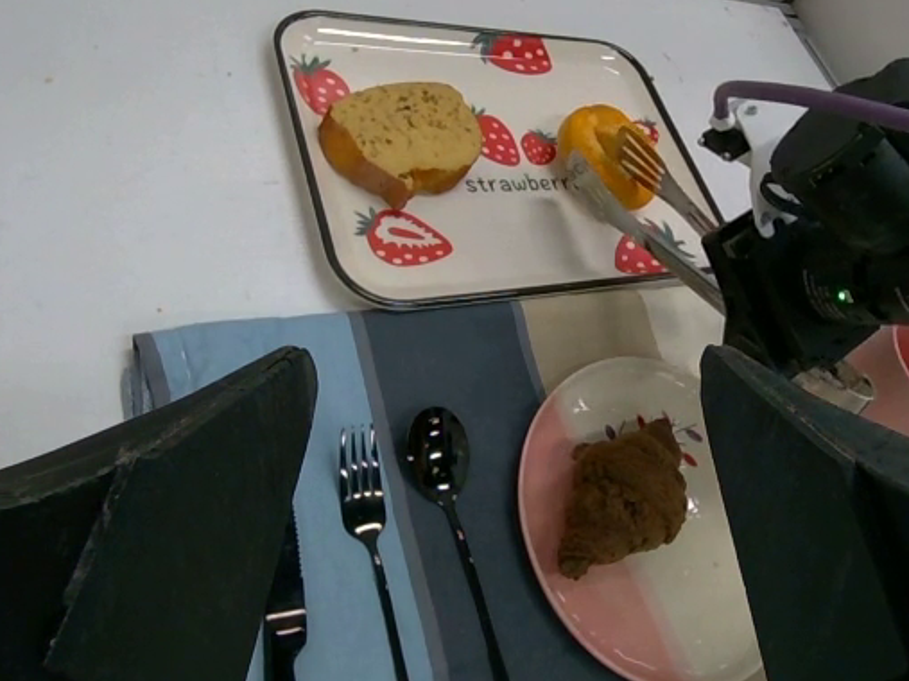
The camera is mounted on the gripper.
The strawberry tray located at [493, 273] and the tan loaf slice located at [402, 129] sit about 0.122 meters from each other.
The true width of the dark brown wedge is 0.076 meters.
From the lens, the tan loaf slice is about 0.503 meters away.
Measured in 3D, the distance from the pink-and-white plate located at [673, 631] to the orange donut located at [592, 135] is 0.362 meters.
